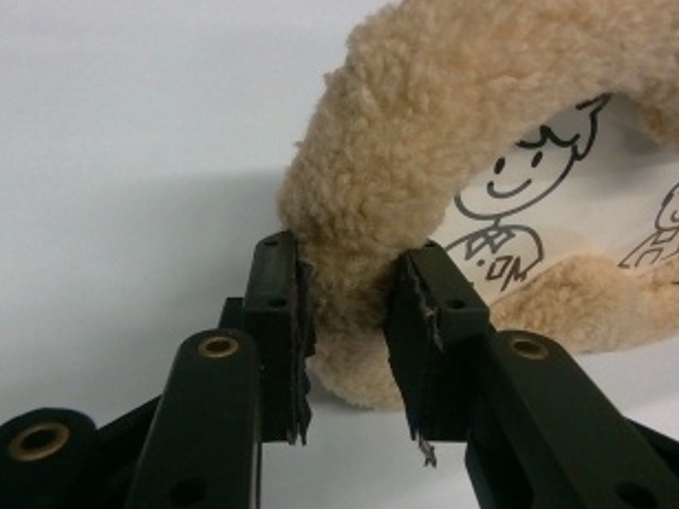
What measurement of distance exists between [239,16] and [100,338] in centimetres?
19.1

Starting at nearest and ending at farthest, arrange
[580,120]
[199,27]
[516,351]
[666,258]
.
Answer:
[516,351] → [580,120] → [666,258] → [199,27]

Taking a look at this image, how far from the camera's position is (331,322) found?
10.0cm

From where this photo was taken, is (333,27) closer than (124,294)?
No

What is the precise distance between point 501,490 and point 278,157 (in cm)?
16.2

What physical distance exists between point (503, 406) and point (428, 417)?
18 mm

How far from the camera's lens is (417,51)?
82mm

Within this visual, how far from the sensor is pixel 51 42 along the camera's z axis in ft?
0.666

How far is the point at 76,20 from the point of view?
215 mm

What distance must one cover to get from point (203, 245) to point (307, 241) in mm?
84

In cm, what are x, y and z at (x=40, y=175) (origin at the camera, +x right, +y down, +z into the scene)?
(-10.9, -2.9, 16.5)

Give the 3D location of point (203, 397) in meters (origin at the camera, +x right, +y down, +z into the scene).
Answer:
(-0.017, 0.018, 0.060)

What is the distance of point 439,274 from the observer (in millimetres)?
88

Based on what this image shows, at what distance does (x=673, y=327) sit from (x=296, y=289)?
0.169 metres

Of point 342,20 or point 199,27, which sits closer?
point 199,27

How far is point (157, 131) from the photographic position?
7.58 inches

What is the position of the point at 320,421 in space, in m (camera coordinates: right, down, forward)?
(-0.006, 0.052, 0.148)

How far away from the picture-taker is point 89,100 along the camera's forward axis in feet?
0.626

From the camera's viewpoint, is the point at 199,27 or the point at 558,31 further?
the point at 199,27

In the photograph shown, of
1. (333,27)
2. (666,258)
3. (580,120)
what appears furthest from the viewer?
(333,27)

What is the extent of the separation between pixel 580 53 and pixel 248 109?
15.9cm

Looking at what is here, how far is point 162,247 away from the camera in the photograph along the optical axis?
16.4 cm

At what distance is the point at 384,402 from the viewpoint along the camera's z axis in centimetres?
13.9
